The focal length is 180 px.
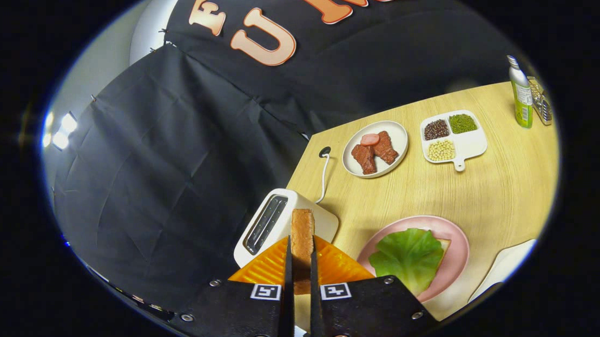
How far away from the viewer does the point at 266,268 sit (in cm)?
9.0

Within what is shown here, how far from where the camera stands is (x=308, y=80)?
729 millimetres

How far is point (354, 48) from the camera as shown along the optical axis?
17.98 inches

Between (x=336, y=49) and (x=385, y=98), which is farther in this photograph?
(x=385, y=98)

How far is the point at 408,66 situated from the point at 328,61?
1.012ft

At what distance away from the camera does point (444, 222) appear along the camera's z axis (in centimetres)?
19.2

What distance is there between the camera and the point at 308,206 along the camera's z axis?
329mm

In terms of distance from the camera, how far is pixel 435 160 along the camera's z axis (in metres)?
0.291

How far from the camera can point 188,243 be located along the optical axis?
0.722 m

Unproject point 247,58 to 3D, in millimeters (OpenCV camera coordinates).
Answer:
(-275, -655, 719)

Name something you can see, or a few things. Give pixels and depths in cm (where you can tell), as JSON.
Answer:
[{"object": "green leaf", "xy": [408, 255], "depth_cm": 21.3}, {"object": "wooden table", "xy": [492, 190]}, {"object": "white toaster", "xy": [275, 223], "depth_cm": 29.8}, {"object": "pink plate", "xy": [454, 250]}, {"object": "green bottle", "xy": [520, 93]}]

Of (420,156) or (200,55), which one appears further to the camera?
(200,55)

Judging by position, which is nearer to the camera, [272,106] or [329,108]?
[329,108]

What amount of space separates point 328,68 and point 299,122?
17.80 inches

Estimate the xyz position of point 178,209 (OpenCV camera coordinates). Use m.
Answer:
(-0.630, 0.249, 0.739)

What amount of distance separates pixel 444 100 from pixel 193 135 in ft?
3.683

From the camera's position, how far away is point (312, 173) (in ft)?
2.041

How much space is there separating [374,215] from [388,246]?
0.099 metres
